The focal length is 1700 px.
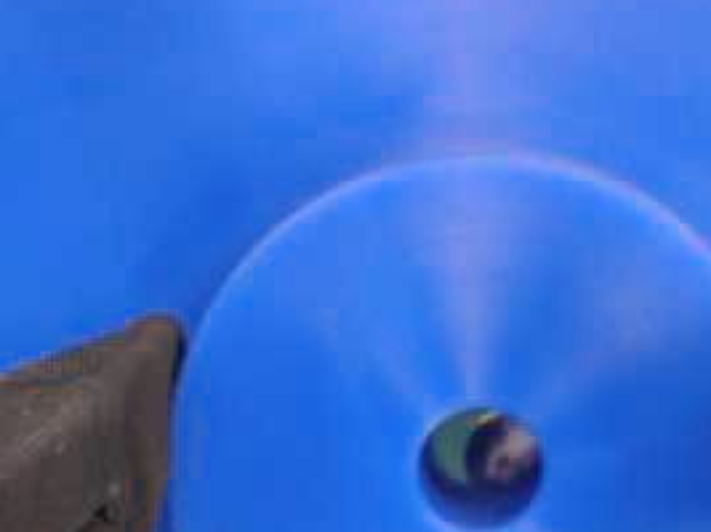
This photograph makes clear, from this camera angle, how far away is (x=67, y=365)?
0.494 feet

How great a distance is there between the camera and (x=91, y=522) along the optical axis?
14.5 centimetres

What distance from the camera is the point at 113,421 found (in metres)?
0.146

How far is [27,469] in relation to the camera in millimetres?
129
